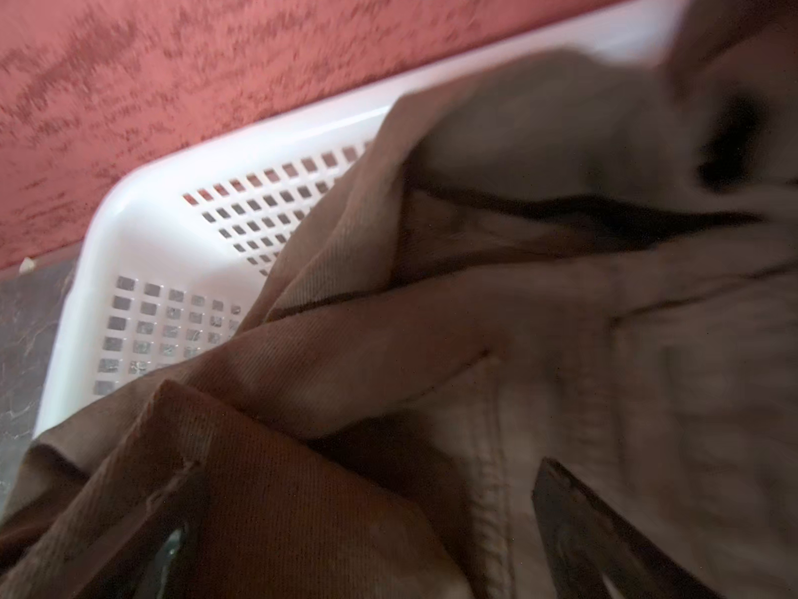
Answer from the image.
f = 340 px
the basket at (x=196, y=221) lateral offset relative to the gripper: left: 93mm
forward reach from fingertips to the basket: 127mm
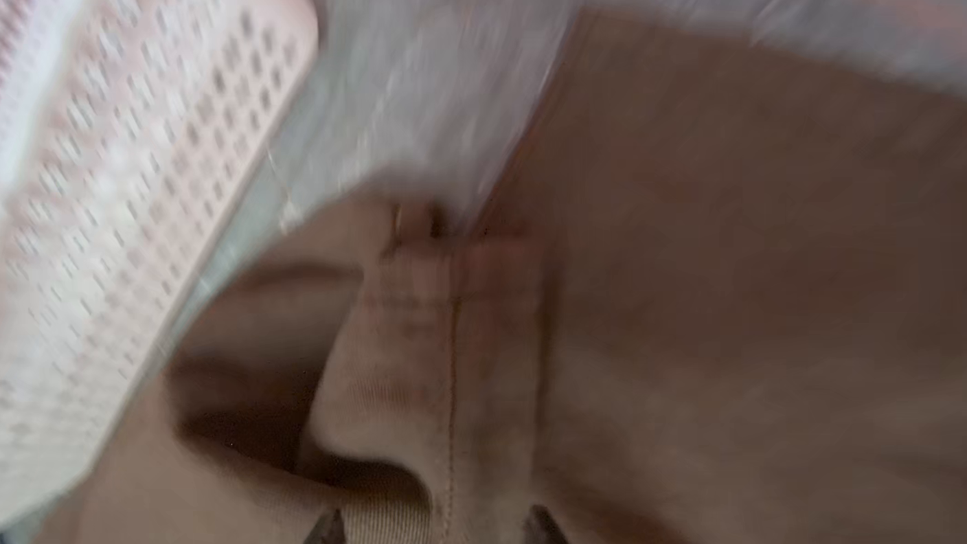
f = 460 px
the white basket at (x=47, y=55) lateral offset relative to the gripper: left: 82mm
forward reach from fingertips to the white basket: 51mm
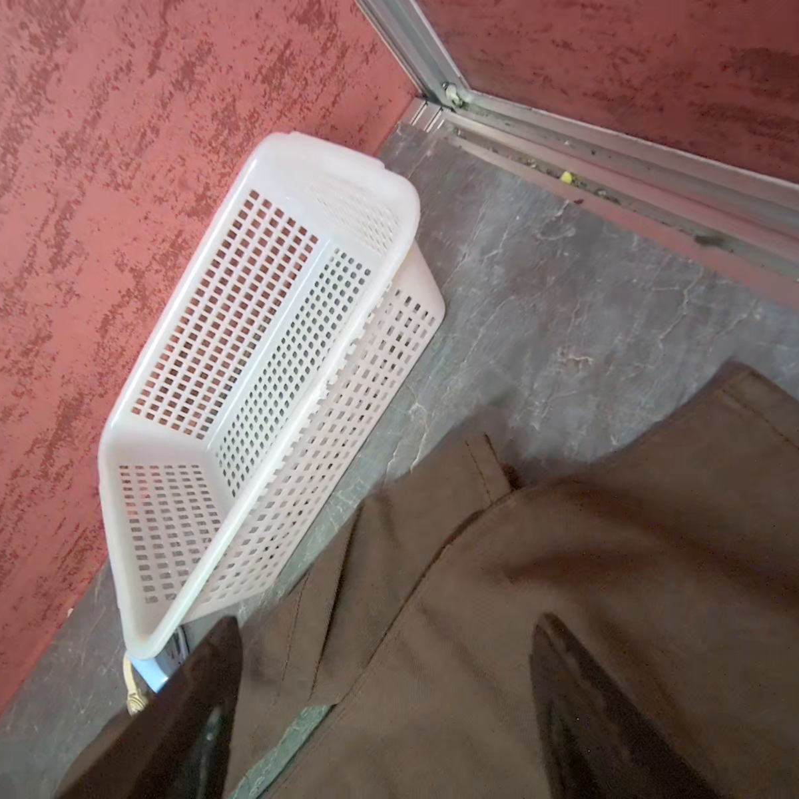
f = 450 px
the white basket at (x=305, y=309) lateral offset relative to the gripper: left: 72mm
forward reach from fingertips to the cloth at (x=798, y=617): 58mm
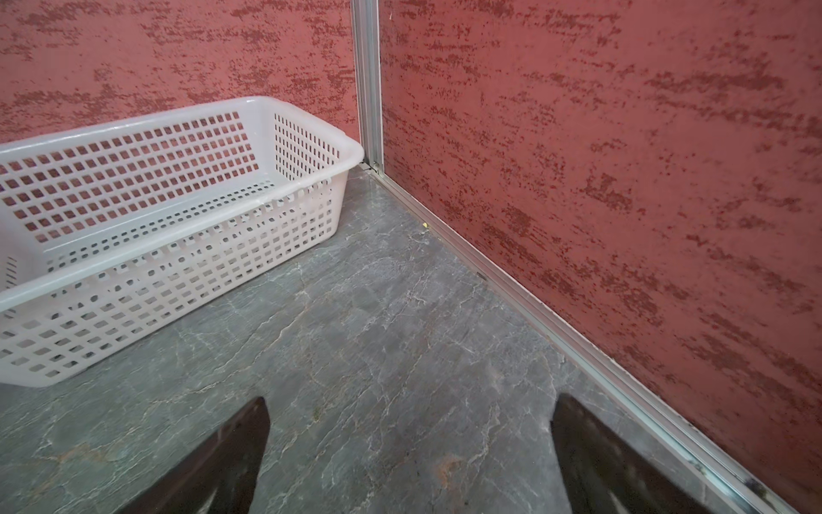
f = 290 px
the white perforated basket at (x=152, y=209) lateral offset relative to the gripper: left: 325mm
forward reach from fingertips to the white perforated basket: 299mm
